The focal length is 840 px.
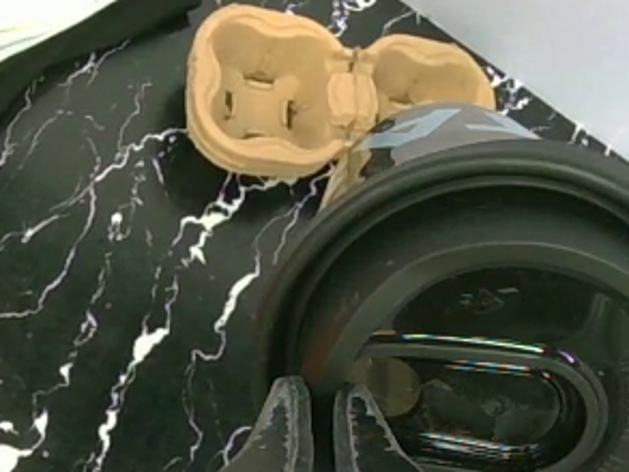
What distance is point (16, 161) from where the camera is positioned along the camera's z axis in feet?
1.786

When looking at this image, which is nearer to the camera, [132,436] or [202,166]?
[132,436]

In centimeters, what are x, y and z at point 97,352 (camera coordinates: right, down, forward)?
(-13.6, 7.4, 52.8)

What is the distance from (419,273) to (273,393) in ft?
0.100

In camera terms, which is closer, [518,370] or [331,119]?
[518,370]

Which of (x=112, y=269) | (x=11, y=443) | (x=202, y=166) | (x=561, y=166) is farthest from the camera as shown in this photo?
(x=202, y=166)

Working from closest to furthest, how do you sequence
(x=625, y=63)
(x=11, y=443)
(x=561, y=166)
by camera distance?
(x=561, y=166) → (x=11, y=443) → (x=625, y=63)

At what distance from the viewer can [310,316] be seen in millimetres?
149

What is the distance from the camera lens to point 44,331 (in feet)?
1.707

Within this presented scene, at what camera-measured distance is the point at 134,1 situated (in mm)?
576

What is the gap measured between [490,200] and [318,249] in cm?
3.1

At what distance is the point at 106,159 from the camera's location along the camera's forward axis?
566mm

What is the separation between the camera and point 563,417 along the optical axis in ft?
0.506

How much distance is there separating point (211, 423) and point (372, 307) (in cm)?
42.5

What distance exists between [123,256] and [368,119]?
0.606ft

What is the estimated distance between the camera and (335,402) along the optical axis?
0.419 ft

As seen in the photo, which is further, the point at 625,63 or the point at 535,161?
the point at 625,63

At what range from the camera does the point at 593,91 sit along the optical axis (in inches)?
26.80

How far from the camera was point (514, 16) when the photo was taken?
65.2 cm

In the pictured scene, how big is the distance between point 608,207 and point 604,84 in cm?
56.8

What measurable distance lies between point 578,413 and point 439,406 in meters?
0.026

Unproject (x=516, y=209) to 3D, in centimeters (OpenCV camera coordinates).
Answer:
(3.4, -0.4, 14.0)

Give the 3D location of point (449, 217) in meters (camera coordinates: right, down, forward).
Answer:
(0.023, -0.003, 0.141)
